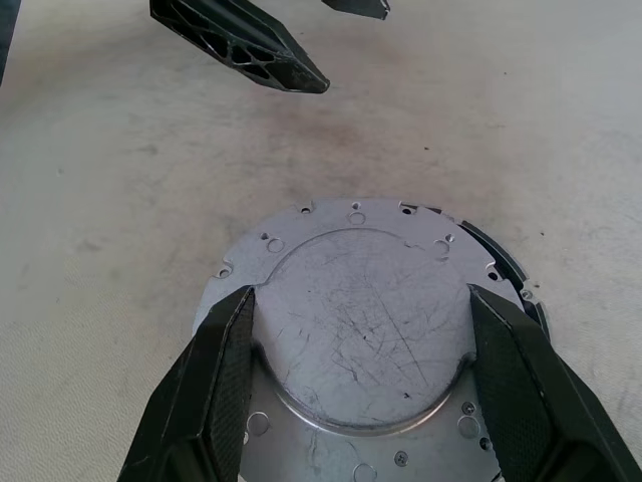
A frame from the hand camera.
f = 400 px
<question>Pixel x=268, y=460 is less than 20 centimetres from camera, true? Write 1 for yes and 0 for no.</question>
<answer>1</answer>
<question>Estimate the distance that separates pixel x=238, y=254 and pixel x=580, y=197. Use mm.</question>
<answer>142 millimetres</answer>
